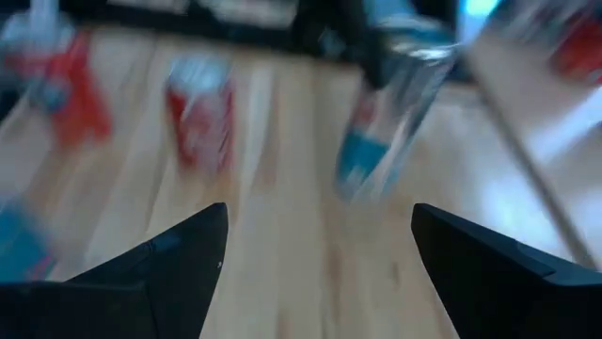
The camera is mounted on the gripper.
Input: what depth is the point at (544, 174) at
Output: About 24.1 centimeters
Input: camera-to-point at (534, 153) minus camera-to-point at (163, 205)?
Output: About -6.6 centimeters
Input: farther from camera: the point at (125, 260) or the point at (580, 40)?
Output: The point at (580, 40)
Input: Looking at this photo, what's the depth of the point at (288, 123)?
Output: About 42.7 centimeters
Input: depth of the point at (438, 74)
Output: About 19.2 centimeters
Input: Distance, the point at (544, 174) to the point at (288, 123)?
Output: About 28.9 centimeters
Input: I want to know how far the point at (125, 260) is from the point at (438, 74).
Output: About 19.4 centimeters
